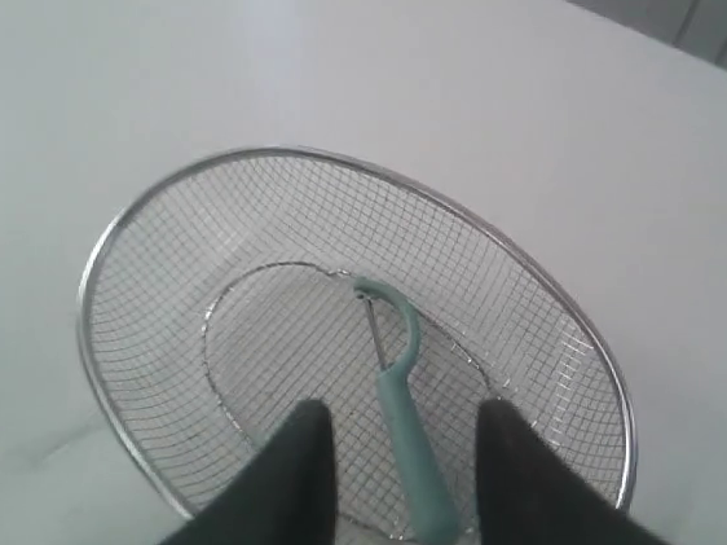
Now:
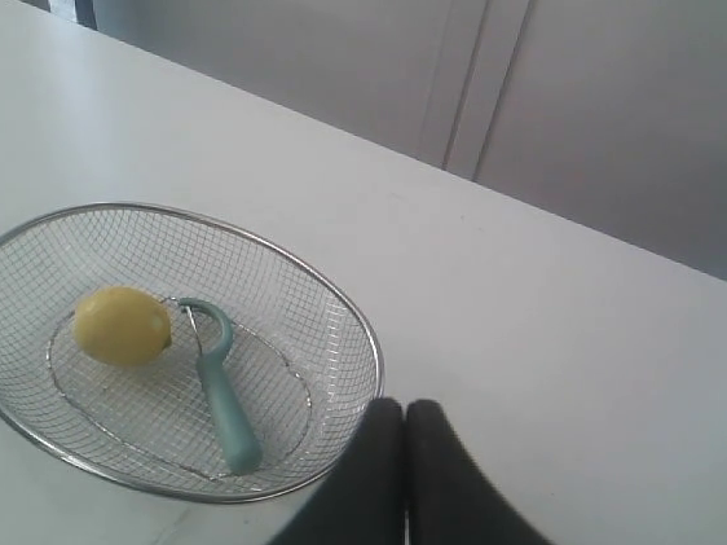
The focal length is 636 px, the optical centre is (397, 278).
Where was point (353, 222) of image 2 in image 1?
[582, 156]
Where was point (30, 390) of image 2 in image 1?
[179, 392]
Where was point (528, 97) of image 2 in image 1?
out of view
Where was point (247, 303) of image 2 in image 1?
[439, 287]
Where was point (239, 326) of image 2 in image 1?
[427, 318]
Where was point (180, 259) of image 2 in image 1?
[355, 223]
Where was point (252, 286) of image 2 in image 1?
[447, 266]
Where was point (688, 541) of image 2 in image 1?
out of view
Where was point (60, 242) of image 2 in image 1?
[210, 197]
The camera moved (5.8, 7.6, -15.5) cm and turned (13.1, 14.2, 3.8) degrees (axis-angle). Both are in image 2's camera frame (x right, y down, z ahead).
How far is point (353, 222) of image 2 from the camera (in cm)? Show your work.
In image 1: (582, 156)
Lens distortion: small
With the camera's turn undone = (582, 156) rotated by (-13.1, -14.2, -3.8) degrees = (414, 299)
Disparity in y = 299 − 222 = 77 px
Pixels from centre = 299 − 278 = 21 px
Depth = (focal length × move down − pixels from centre × move ahead) ÷ disparity = (636 × 7.6 − 21 × (-15.5)) ÷ 77 = (4833.6 − (-325.5)) ÷ 77 = 5159.1 ÷ 77 = 67.0 cm
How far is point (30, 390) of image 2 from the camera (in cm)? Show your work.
In image 1: (179, 392)
Lens distortion: small
With the camera's turn undone = (179, 392) rotated by (-13.1, -14.2, -3.8) degrees = (-30, 603)
Disparity in y = 603 − 390 = 213 px
Pixels from centre = 603 − 278 = 325 px
Depth = (focal length × move down − pixels from centre × move ahead) ÷ disparity = (636 × 7.6 − 325 × (-15.5)) ÷ 213 = (4833.6 − (-5037.5)) ÷ 213 = 9871.1 ÷ 213 = 46.3 cm
